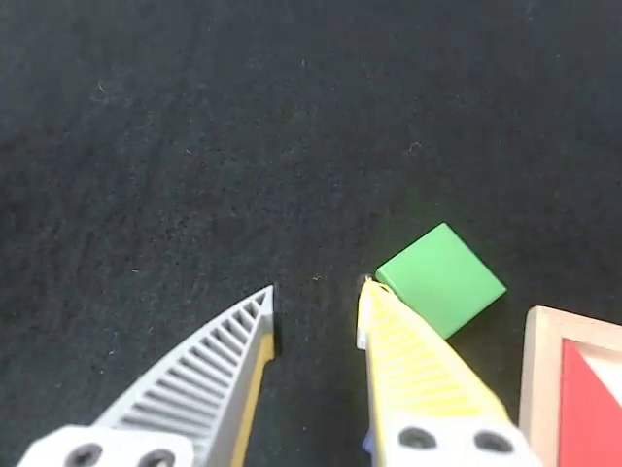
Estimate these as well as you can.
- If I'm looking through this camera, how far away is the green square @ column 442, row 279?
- 16.4 cm.
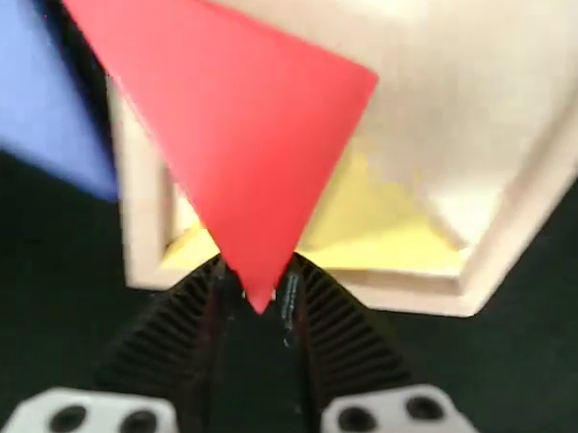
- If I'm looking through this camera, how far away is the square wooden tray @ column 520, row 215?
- 14.0 cm.
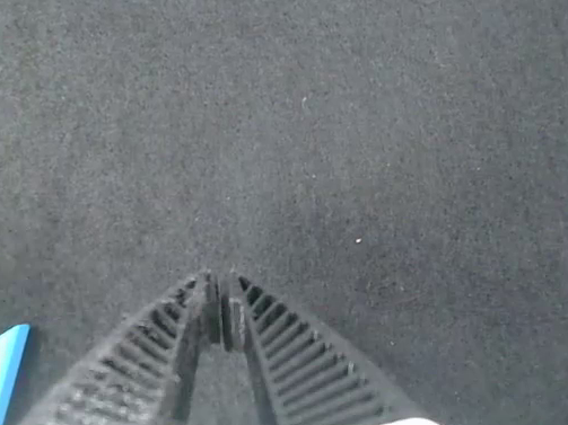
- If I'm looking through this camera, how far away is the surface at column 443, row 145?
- 15.9 cm.
